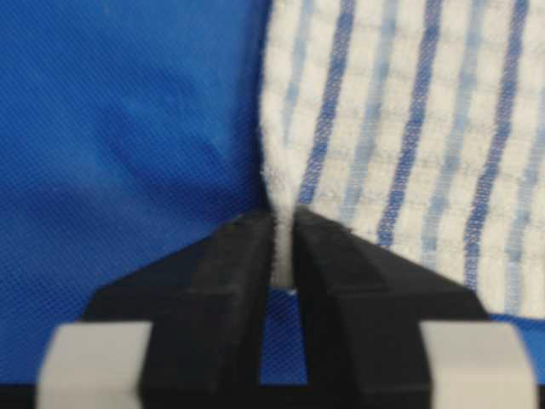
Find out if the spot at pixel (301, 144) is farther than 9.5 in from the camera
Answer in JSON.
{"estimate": false}
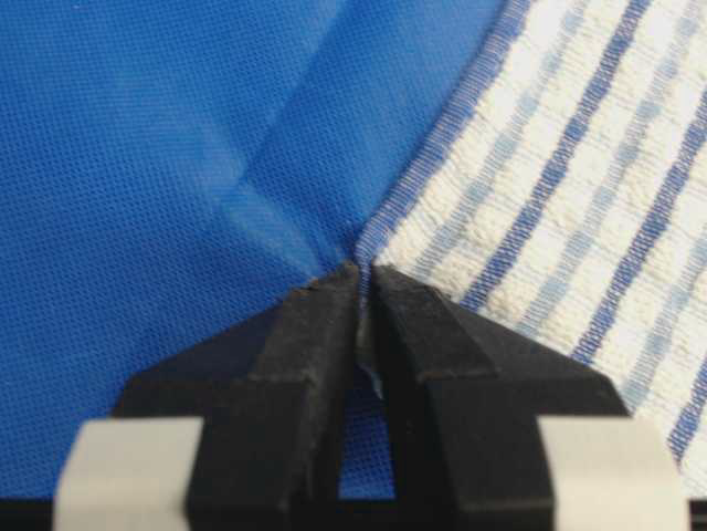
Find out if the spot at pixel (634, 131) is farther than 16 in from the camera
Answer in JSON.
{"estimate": false}
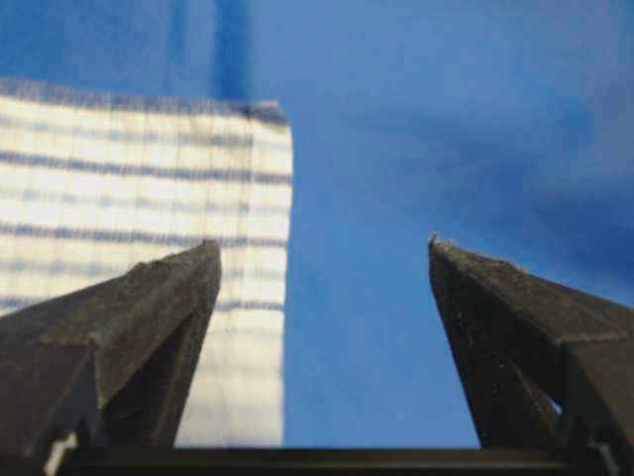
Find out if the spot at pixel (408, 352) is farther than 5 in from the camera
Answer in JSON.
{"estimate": true}
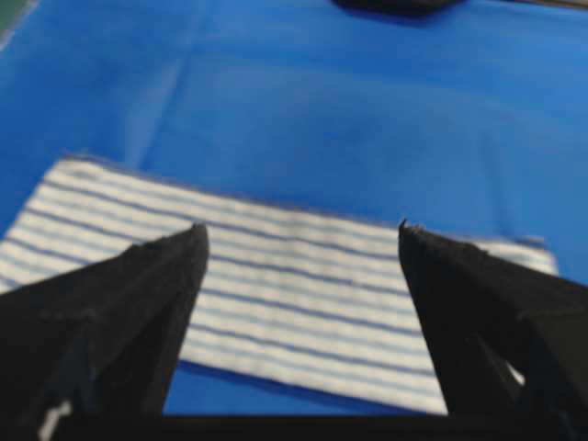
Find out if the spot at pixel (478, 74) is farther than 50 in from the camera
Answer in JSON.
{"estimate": false}
